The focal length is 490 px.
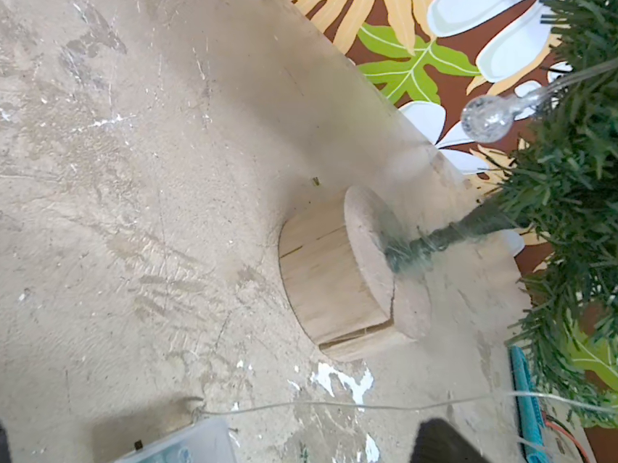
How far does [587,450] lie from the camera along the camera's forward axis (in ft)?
2.404

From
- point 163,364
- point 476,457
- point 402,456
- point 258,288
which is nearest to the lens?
point 476,457

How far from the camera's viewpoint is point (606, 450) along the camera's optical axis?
795 millimetres

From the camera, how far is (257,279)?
11.20 inches

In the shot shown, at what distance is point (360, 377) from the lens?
1.105 feet

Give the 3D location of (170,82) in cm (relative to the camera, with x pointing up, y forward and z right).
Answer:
(8.7, 28.5, -8.6)

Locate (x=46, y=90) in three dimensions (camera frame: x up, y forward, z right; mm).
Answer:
(61, 203, -121)

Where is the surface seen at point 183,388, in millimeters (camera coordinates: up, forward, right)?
(-63, 212, -56)

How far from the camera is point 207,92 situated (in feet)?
1.041

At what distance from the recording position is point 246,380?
247mm

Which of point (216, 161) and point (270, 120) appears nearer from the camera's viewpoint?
point (216, 161)

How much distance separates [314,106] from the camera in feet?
1.511

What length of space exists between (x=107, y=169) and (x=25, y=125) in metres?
0.042

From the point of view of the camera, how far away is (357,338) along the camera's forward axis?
29.9 cm

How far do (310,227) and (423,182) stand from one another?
376mm

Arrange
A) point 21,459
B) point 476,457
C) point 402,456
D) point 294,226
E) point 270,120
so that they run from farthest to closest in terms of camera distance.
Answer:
point 270,120
point 402,456
point 294,226
point 21,459
point 476,457

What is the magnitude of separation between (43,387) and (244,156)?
0.643 ft

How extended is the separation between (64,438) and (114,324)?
0.044 m

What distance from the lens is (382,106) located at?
2.130ft

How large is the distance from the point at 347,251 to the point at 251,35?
22.4 centimetres

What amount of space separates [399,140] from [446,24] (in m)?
0.143

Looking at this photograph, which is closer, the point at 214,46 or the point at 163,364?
the point at 163,364

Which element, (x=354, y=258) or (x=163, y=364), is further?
(x=354, y=258)
